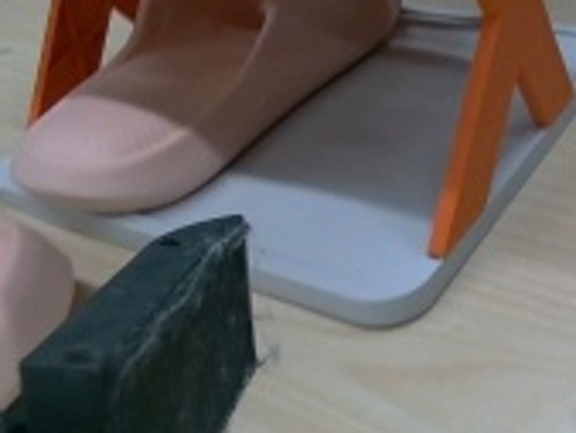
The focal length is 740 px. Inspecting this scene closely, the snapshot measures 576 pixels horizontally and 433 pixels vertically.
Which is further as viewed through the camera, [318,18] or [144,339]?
[318,18]

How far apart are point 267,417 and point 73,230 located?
152mm

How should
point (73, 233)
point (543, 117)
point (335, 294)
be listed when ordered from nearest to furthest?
1. point (335, 294)
2. point (543, 117)
3. point (73, 233)

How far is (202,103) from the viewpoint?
352 mm

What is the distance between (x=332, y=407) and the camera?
0.243m

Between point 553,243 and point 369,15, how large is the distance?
199 millimetres

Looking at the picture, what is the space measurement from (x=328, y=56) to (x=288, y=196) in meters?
0.109

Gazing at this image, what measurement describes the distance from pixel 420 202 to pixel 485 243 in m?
0.032

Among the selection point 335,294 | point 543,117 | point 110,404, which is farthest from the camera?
point 543,117

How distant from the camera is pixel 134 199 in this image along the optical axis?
1.087 feet

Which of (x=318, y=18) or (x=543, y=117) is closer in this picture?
(x=543, y=117)

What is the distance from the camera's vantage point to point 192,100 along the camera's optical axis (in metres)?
0.356

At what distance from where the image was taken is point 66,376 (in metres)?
0.068

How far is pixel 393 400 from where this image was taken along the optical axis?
239 mm

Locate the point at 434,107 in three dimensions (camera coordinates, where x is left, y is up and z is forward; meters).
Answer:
(-0.075, 0.056, 0.372)

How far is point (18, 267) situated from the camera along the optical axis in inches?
10.60

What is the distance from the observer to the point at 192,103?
352 mm

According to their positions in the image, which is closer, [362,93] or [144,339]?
[144,339]

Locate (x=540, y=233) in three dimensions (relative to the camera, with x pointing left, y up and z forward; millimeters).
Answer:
(-102, -7, 289)

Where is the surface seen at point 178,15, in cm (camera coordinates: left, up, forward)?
(5.7, 11.0, 42.6)

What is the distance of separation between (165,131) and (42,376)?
275 mm

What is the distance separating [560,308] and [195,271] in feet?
0.664

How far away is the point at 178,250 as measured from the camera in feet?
0.294
